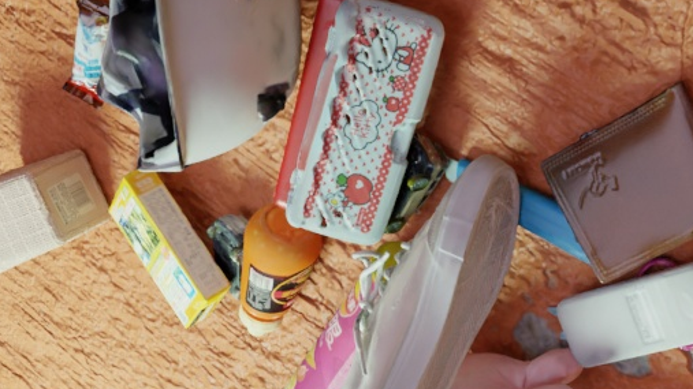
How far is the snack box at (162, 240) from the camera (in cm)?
116.3
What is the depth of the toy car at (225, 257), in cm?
113.7
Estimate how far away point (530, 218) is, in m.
0.941
